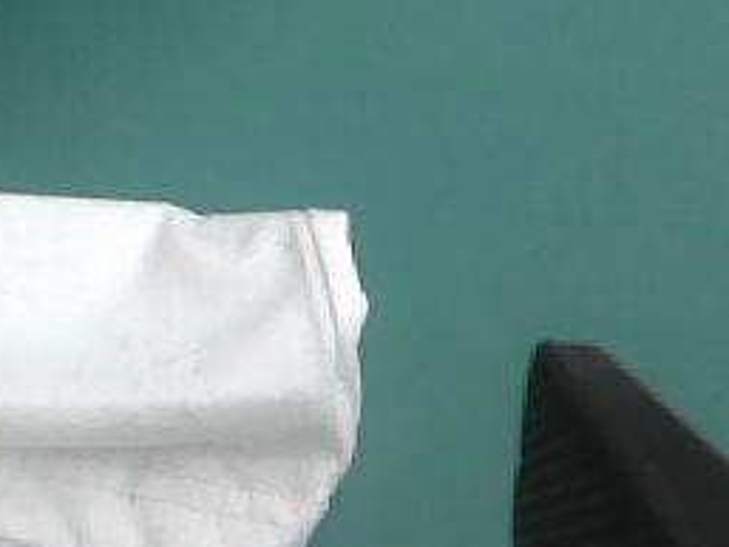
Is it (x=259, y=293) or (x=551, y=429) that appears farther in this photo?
(x=259, y=293)

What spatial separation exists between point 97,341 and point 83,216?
3.0 cm

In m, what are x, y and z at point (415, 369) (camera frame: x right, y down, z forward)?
(0.012, 0.023, 0.345)

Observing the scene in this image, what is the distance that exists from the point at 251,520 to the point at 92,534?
0.035 metres

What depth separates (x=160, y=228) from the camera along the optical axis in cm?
32.5

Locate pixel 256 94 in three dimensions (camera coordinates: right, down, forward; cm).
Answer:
(-2.8, -4.6, 35.9)

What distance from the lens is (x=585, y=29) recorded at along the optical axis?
1.261 ft

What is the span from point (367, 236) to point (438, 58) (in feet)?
0.182

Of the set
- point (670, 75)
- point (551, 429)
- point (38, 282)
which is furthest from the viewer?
point (670, 75)

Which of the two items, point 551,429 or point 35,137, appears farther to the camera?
point 35,137

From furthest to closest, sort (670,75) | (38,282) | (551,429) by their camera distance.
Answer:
1. (670,75)
2. (38,282)
3. (551,429)

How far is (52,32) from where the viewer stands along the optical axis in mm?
354

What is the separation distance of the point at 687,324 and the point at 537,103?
67mm

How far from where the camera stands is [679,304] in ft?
1.195

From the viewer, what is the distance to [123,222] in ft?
1.060

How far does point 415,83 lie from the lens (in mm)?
369

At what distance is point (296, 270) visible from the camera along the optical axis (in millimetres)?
321

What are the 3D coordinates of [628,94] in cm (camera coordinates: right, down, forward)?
(7.0, -4.8, 38.1)

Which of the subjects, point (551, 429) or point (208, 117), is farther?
point (208, 117)

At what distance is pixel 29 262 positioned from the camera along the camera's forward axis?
0.309 metres

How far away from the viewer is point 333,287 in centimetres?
32.7

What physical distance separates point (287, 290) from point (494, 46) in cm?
10.1

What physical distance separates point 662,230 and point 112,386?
147 mm
